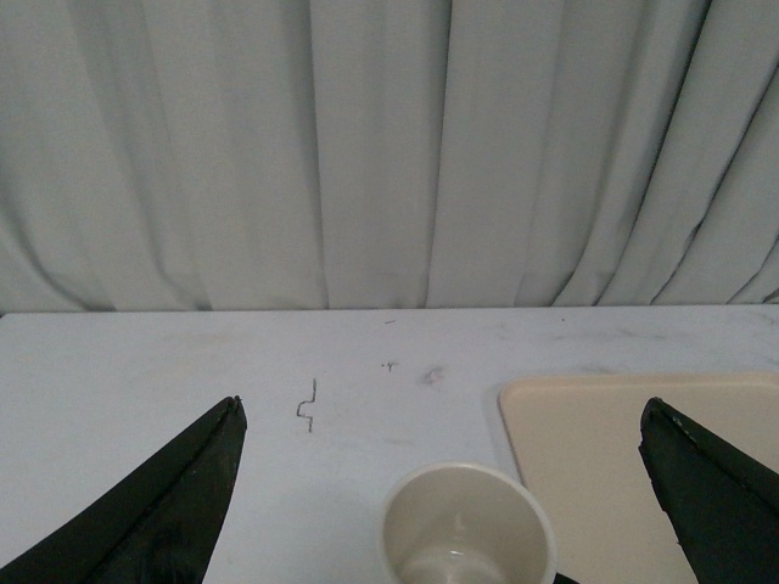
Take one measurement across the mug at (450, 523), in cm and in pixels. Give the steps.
True size: about 9.3 cm
Edges: (382, 523), (548, 523)
Size in pixels = 548 - 382 = 166 px
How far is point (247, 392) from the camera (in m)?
0.478
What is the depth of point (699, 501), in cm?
8.3
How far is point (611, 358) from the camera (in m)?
0.529
